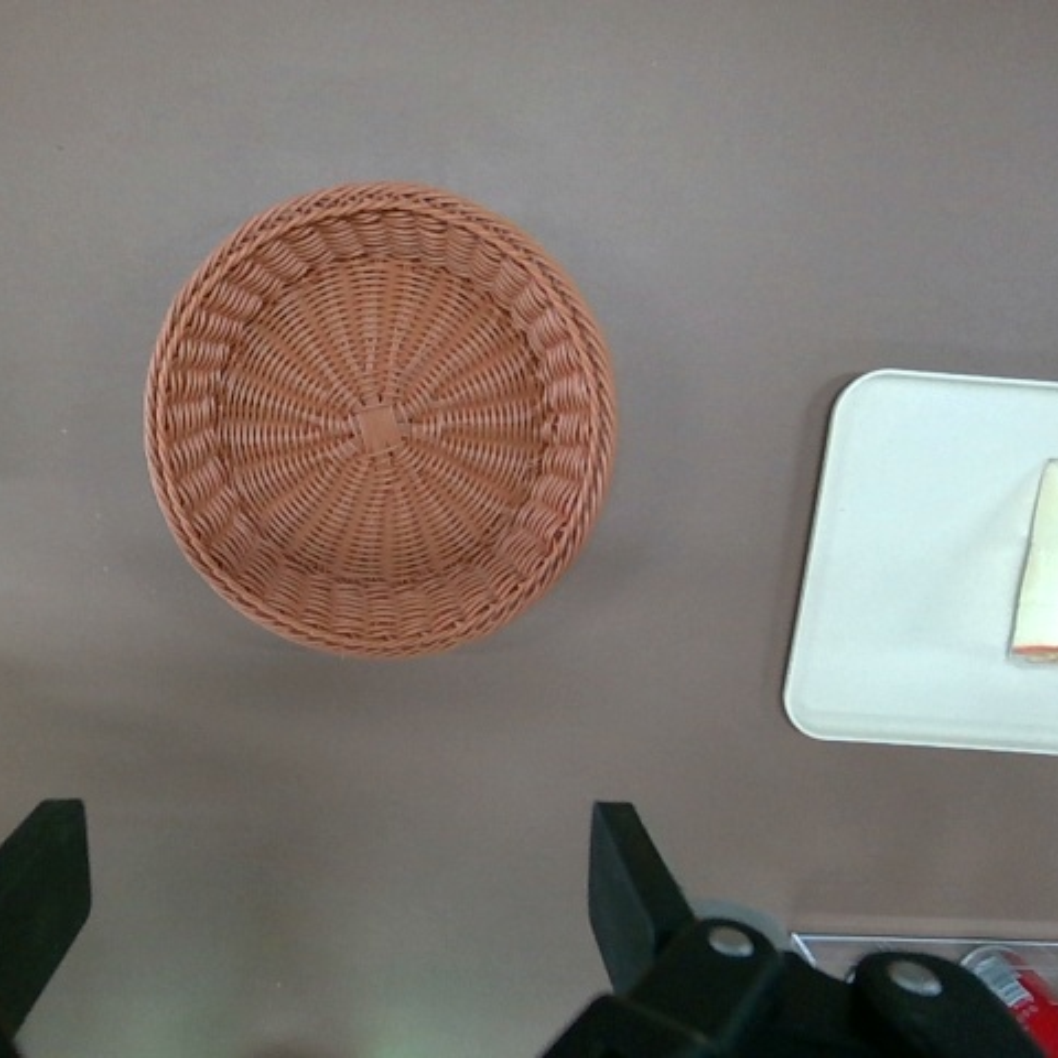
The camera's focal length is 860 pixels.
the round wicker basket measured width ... 291 millimeters
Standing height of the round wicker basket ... 59 millimeters
